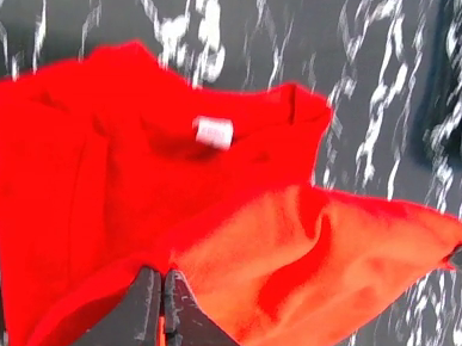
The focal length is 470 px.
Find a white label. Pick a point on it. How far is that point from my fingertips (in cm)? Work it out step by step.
Where the fingertips would meet: pixel (164, 283), depth: about 14.9 cm
White label: pixel (214, 131), depth: about 32.0 cm
Forward = object depth - fingertip depth = 32.0 - 14.9 = 17.1 cm
Right of the fingertips: about 3.2 cm
Down from the fingertips: about -8.2 cm
Total distance = sqrt(forward^2 + right^2 + down^2) = sqrt(17.1^2 + 3.2^2 + (-8.2)^2) = 19.2 cm
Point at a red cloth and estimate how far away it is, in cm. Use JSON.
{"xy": [105, 189], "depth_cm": 29.9}
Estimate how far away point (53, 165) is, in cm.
27.8
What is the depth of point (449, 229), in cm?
24.8
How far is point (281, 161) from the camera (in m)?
0.36
